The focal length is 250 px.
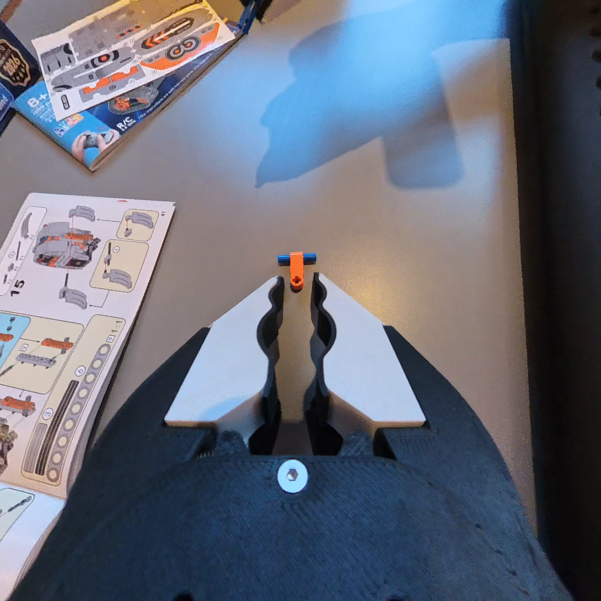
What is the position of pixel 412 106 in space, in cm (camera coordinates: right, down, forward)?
(8.2, -14.2, 18.4)

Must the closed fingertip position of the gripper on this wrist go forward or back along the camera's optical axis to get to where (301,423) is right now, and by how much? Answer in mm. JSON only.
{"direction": "back", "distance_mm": 19}

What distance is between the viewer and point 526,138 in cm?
15.8

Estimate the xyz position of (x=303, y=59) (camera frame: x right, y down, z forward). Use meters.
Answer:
(0.002, -0.201, 0.211)

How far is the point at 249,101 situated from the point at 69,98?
161 mm

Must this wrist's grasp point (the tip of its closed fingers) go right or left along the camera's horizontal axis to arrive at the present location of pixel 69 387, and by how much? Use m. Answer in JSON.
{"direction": "left", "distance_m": 0.132}

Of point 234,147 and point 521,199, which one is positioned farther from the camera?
point 234,147

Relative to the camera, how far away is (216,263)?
166 mm

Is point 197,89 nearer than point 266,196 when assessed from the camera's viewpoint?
No

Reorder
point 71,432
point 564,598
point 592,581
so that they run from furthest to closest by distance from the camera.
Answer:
point 71,432 → point 592,581 → point 564,598

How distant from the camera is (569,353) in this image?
115 mm

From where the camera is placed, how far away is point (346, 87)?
197 millimetres

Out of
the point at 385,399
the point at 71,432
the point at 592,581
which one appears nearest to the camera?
the point at 385,399

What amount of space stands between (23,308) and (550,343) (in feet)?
1.010

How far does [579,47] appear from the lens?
15.7cm

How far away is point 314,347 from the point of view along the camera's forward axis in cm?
14.4

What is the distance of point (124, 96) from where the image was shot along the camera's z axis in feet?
0.712

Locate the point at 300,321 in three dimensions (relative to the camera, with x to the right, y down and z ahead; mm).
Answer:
(0, 12, 149)

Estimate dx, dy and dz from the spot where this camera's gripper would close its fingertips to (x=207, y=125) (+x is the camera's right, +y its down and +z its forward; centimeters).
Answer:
(-7.4, -12.6, 4.9)

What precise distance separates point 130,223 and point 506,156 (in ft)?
0.849

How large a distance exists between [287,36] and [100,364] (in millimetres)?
298

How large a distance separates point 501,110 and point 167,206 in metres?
0.243

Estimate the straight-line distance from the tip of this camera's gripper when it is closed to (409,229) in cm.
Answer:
7.5

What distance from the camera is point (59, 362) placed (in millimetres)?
151

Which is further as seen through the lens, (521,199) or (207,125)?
(207,125)

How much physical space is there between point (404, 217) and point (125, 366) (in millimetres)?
196

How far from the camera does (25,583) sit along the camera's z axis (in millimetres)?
41
